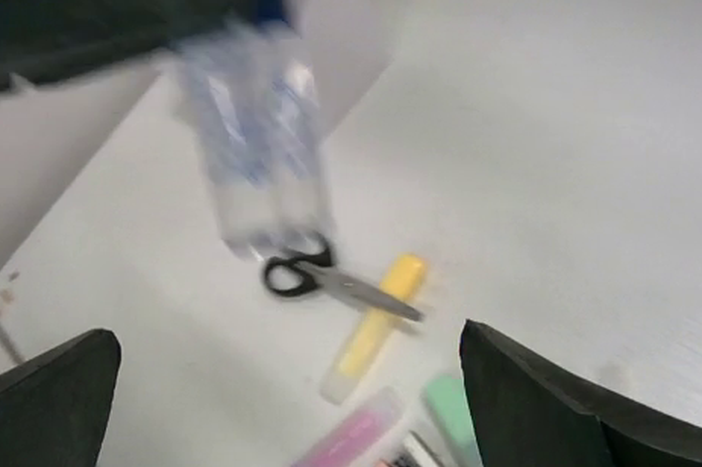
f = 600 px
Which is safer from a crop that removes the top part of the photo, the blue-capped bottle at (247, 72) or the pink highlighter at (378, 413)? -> the pink highlighter
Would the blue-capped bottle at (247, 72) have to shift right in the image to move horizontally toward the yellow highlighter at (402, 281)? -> yes
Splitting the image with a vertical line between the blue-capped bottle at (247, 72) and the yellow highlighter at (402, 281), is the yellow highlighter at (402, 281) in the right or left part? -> right
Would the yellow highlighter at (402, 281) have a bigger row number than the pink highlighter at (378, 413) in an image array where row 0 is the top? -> no
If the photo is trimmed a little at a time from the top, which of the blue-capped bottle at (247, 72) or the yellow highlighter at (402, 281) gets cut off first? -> the blue-capped bottle
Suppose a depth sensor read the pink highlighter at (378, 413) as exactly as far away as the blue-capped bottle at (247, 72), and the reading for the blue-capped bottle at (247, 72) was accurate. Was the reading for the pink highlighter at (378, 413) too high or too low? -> too low
